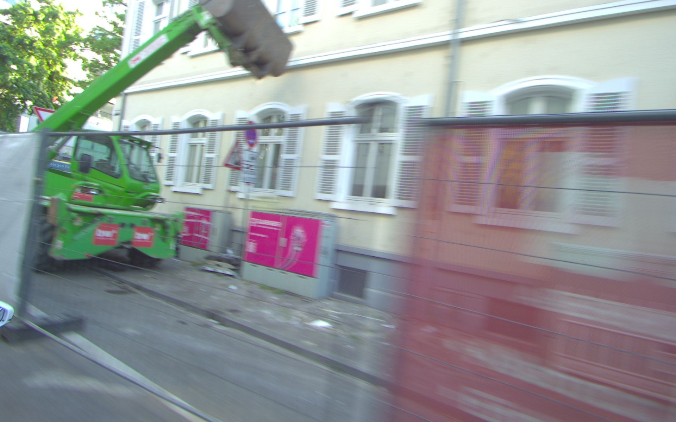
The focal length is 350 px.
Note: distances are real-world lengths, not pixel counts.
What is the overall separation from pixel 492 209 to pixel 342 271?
5806 mm

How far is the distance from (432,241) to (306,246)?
5.38 meters

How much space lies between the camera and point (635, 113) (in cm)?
105

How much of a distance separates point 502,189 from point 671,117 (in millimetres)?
546

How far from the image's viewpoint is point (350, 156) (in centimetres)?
729

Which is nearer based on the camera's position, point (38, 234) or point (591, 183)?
point (591, 183)

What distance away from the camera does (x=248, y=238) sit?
7595mm

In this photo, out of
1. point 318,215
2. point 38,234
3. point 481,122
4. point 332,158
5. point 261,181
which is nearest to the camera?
point 481,122

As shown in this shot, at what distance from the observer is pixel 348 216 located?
23.3 feet

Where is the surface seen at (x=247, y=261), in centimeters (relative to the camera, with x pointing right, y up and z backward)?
(-199, -87, -754)

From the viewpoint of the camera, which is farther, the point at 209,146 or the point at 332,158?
the point at 209,146

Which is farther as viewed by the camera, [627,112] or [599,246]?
[599,246]

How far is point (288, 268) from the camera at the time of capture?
691 centimetres

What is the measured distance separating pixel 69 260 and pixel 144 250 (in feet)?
4.09

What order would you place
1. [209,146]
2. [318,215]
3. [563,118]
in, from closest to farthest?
[563,118] → [318,215] → [209,146]

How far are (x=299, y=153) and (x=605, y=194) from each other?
22.7 ft

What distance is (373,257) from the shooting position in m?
6.60

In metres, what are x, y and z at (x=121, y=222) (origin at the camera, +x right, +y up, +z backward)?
(-4.09, -0.04, -6.52)

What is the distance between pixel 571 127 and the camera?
1.16m

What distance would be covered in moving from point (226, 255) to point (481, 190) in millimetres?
8052

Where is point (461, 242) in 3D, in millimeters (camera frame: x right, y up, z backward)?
(533, -93, -1525)

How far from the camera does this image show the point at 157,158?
28.9 ft

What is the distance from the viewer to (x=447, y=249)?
152cm
